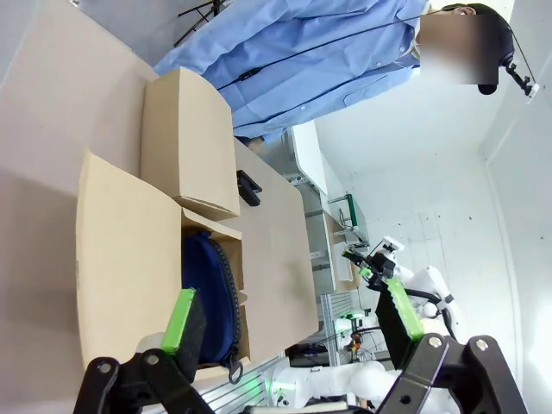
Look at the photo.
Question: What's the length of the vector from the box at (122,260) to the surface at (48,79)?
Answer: ~28.7 cm

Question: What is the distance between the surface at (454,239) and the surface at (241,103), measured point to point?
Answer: ~332.7 cm

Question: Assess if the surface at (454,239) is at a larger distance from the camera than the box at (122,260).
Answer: yes

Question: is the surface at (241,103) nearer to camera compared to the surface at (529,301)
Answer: yes

